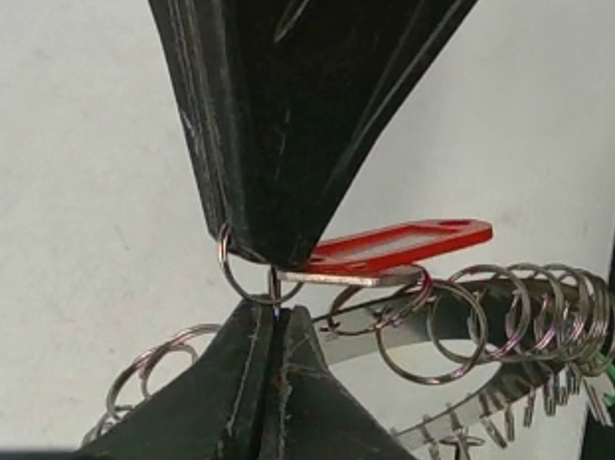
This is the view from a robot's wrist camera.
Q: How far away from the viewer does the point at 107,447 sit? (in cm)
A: 8.0
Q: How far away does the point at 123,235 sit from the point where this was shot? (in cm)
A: 50.9
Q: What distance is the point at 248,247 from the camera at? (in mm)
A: 136
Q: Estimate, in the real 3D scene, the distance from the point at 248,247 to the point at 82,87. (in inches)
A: 19.7
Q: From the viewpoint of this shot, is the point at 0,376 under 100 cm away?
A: yes
